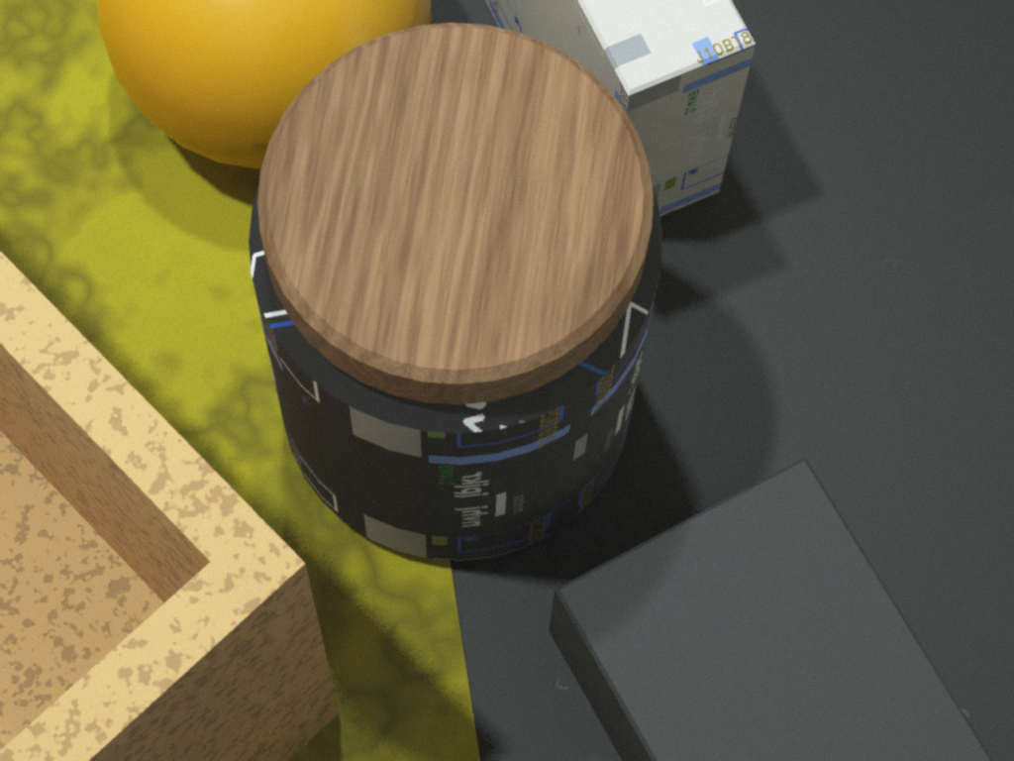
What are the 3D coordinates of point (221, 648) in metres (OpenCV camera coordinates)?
(-0.048, 0.045, 0.399)

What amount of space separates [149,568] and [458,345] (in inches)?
4.10

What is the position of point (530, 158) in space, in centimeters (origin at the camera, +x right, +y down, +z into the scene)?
(0.4, -4.1, 43.4)

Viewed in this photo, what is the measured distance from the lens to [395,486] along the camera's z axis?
18.64 inches

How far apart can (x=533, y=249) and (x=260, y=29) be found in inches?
4.07

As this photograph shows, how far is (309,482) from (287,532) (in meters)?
0.014

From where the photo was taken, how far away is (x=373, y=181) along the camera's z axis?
17.02 inches

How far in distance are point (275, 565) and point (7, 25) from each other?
0.222 metres

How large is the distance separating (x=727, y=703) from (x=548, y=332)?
0.327ft

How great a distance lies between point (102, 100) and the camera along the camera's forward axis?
562 millimetres

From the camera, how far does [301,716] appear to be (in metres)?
0.486

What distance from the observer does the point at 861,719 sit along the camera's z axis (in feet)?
1.565

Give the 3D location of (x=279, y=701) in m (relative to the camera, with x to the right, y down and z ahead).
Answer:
(-0.045, 0.063, 0.460)

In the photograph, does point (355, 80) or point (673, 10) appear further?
point (673, 10)

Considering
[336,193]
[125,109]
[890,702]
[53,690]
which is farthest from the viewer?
[125,109]

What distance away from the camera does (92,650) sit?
0.513 metres

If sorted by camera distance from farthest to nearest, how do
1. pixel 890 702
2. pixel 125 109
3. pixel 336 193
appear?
pixel 125 109, pixel 890 702, pixel 336 193

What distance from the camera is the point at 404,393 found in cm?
43.0

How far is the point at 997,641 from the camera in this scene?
52.1 cm

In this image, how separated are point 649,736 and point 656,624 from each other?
2.3cm

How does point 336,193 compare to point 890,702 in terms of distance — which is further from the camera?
point 890,702

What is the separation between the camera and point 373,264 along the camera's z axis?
0.427 m
